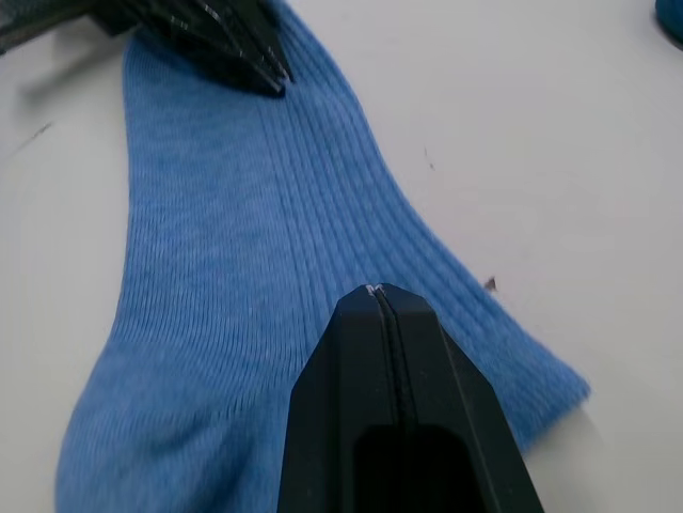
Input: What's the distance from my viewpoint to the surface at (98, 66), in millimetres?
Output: About 153 mm.
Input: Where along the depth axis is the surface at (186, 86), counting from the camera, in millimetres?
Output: About 147 mm.
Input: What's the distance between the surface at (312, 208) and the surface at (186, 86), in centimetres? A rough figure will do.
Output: About 7 cm.
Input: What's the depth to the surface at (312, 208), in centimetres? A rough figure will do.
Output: About 12 cm.
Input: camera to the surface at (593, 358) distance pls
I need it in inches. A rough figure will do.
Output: About 4 in.
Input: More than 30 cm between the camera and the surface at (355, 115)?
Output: Nope.
